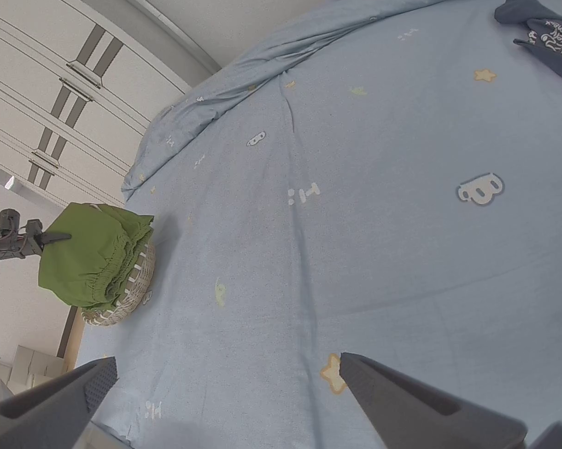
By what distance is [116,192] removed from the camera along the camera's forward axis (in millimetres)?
1581

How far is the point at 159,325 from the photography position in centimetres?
38.7

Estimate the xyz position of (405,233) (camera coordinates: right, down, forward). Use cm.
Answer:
(13.4, 0.8, 25.1)

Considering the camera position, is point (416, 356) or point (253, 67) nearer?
point (416, 356)

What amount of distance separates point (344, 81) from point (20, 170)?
230.8 cm

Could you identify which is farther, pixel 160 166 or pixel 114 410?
pixel 160 166

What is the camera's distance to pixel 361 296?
24.1 cm

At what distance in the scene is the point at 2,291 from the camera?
146.9 centimetres

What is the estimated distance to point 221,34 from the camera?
133.6 cm

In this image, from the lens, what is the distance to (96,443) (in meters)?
0.268

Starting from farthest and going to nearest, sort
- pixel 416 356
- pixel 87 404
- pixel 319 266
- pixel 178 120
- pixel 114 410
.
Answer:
1. pixel 178 120
2. pixel 114 410
3. pixel 319 266
4. pixel 416 356
5. pixel 87 404

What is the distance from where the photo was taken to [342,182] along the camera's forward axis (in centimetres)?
33.5

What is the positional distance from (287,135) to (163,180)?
0.548 metres

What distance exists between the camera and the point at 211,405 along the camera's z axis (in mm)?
249

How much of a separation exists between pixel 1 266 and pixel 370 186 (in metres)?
3.542

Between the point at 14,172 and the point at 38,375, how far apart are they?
6.970ft

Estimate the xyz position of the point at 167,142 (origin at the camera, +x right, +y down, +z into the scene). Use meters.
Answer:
(-0.440, -0.338, 0.864)

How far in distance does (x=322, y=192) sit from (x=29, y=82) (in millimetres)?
1751

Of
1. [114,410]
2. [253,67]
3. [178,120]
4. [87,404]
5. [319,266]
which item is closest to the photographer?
[87,404]

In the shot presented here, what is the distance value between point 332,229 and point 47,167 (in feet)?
6.849

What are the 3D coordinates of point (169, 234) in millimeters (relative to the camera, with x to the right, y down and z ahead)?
(-271, 23, 543)

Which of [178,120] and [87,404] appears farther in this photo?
[178,120]

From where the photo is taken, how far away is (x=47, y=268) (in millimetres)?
357
